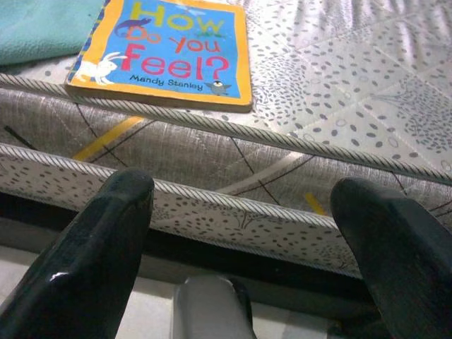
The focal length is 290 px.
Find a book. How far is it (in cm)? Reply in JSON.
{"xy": [176, 53], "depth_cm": 30.9}
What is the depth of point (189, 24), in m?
0.344
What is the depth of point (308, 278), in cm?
41.2
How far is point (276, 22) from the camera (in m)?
0.380
